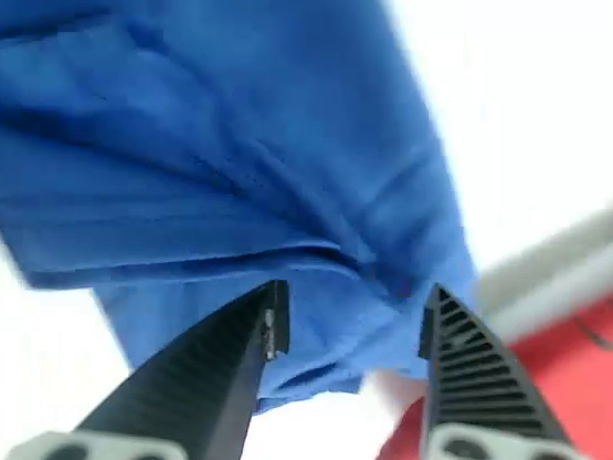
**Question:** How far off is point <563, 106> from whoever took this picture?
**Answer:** approx. 15.9 cm

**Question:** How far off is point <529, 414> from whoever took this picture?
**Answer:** approx. 8.5 cm

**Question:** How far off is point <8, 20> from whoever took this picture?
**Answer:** approx. 13.7 cm

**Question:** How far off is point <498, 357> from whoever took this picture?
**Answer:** approx. 10.0 cm

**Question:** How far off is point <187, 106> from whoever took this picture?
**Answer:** approx. 14.7 cm

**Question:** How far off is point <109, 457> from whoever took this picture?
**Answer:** approx. 7.2 cm

